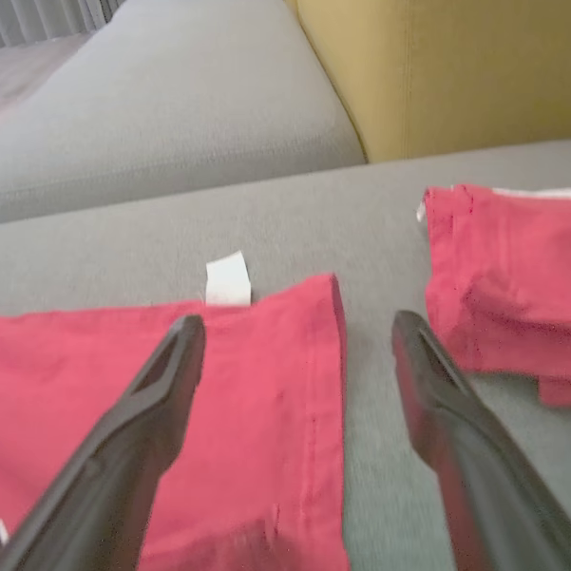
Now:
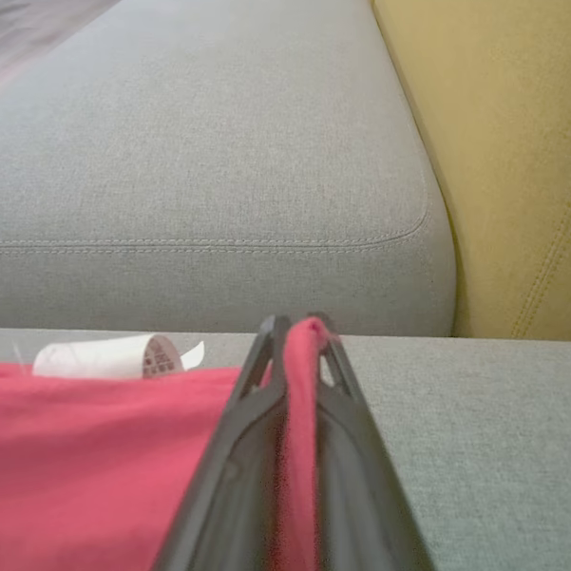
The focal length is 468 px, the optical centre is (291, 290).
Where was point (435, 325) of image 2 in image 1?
hidden
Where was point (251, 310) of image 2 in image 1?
hidden
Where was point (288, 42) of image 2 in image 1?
[230, 43]
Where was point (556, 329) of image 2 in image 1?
hidden
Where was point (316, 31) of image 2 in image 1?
[251, 34]
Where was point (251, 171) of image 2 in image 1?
[216, 114]
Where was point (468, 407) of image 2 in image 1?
[345, 174]
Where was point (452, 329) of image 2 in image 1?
hidden
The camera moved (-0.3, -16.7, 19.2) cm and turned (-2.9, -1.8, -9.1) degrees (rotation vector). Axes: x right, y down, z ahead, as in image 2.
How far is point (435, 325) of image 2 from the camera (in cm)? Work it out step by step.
In image 1: hidden, so can't triangulate
Estimated depth ≈ 40.7 cm
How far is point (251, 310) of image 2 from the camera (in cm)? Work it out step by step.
In image 1: hidden, so can't triangulate
Estimated depth ≈ 38.1 cm
